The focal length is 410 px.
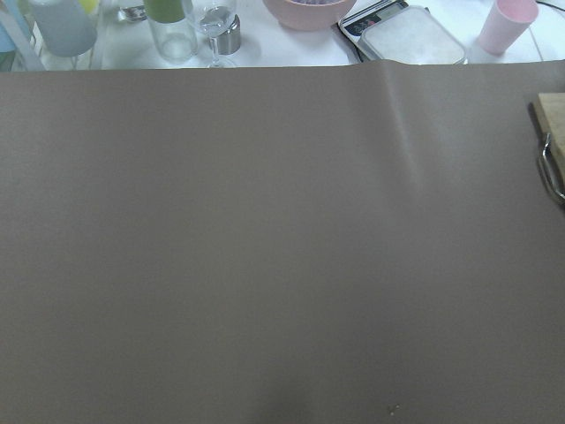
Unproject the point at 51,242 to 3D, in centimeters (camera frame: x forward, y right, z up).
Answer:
(46.8, -26.4, -3.2)

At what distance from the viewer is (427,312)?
1.519ft

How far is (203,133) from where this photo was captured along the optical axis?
21.06 inches

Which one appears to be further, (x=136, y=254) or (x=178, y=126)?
(x=178, y=126)

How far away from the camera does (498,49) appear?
0.739 metres

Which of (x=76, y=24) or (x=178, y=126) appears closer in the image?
(x=178, y=126)

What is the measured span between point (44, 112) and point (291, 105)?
323 mm

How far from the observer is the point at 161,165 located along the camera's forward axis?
1.686 ft

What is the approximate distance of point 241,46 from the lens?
72.7 centimetres

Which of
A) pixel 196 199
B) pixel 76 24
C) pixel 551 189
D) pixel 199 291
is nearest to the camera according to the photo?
pixel 199 291

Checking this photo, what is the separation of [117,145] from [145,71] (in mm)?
119

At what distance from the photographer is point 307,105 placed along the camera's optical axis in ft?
1.842

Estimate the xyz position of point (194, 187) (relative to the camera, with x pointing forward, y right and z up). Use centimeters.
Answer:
(50.5, -10.9, 3.3)

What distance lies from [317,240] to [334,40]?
1.416 feet

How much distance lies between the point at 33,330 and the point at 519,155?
627mm

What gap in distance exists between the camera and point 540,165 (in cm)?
54.6

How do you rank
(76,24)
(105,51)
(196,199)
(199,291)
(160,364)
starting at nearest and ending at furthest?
(160,364) → (199,291) → (196,199) → (76,24) → (105,51)

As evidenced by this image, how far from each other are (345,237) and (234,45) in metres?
0.418

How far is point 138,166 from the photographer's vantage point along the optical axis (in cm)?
51.1

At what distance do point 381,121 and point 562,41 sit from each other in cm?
49.5

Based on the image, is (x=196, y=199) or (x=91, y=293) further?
(x=196, y=199)

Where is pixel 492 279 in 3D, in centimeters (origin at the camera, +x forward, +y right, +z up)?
(48.1, 24.5, -7.6)

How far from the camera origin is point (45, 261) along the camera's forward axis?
0.459 metres
